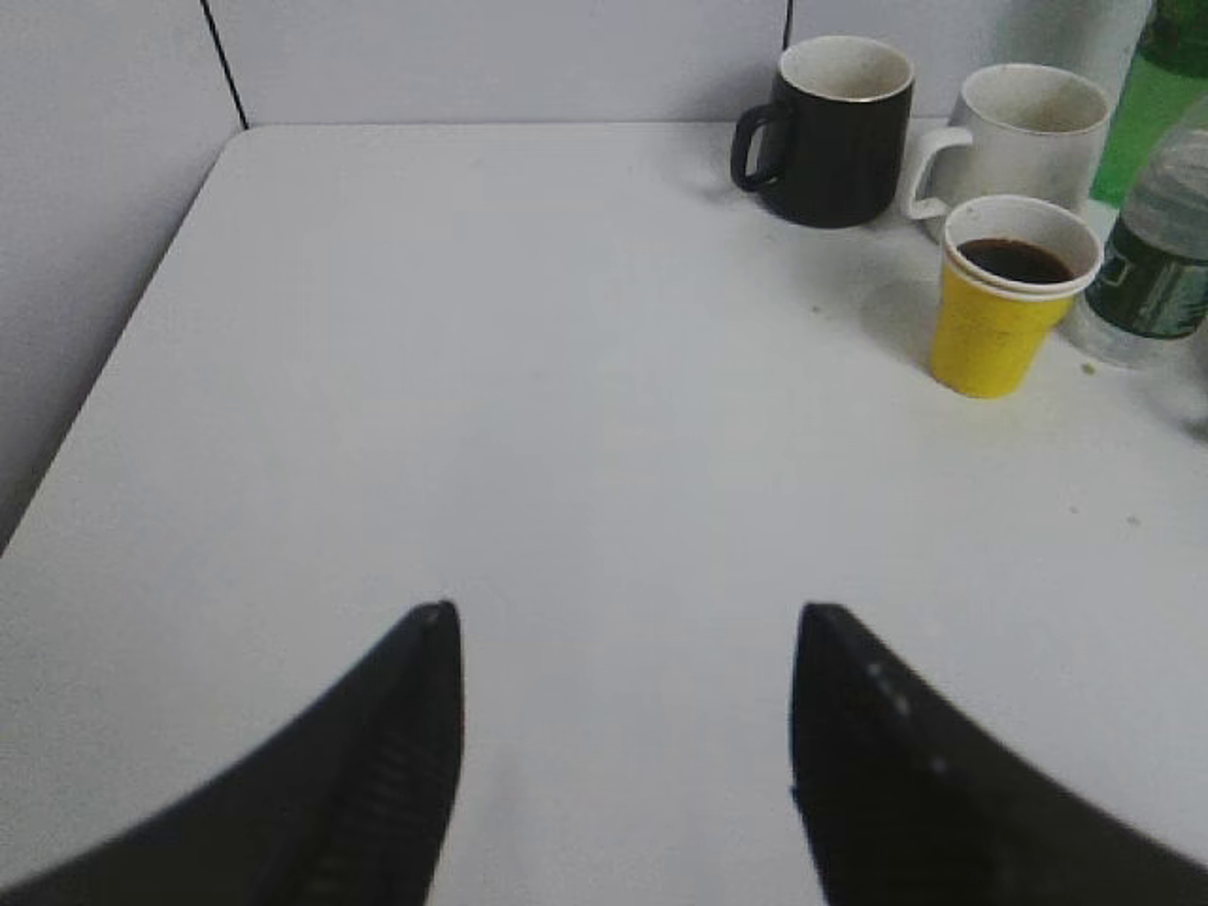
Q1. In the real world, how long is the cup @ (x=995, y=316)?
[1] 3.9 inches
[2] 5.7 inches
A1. 1

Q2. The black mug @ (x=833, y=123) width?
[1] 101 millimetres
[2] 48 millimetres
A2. 1

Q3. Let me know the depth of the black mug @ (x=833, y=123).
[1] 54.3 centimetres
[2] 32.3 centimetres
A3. 1

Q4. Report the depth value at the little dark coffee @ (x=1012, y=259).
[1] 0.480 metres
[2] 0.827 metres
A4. 1

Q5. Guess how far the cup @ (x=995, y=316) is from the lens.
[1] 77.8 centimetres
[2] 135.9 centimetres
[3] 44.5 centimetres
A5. 3

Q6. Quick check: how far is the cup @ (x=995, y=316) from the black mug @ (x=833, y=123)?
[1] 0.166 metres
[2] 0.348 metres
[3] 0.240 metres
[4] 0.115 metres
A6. 1

